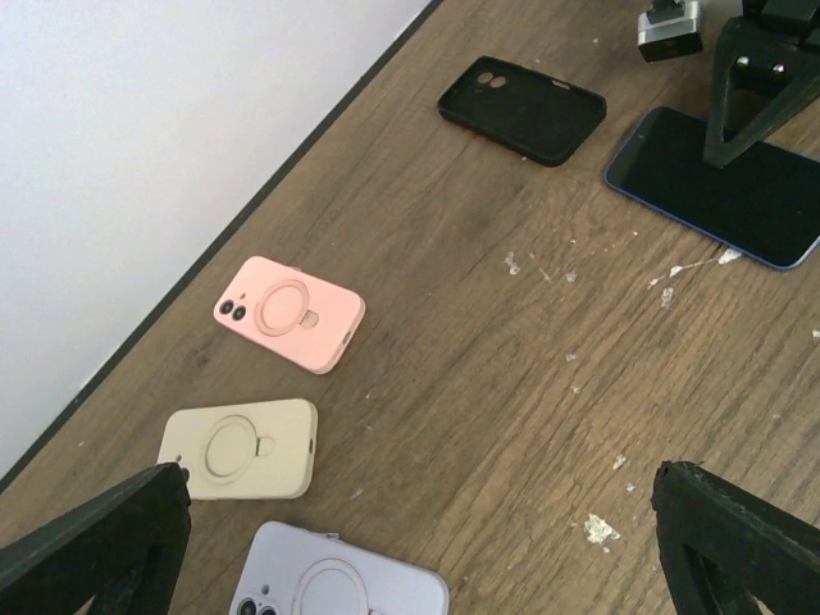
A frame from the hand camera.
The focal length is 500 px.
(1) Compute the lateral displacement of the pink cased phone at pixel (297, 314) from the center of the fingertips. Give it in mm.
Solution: left: 104 millimetres
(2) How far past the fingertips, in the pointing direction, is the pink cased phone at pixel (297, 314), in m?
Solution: ~0.330 metres
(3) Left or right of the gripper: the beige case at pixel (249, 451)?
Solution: left
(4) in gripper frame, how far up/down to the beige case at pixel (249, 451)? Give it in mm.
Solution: down: 199 millimetres
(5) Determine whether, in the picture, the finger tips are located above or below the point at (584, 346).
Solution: below
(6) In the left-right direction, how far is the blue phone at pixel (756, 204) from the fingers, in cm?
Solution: right: 23.3 centimetres
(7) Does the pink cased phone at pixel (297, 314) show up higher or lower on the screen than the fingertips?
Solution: higher
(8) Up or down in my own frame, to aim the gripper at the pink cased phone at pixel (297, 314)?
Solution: down
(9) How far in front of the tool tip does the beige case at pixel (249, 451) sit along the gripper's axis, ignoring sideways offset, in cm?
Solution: ~24.5 centimetres
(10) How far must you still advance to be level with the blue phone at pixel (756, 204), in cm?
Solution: ~26.8 centimetres
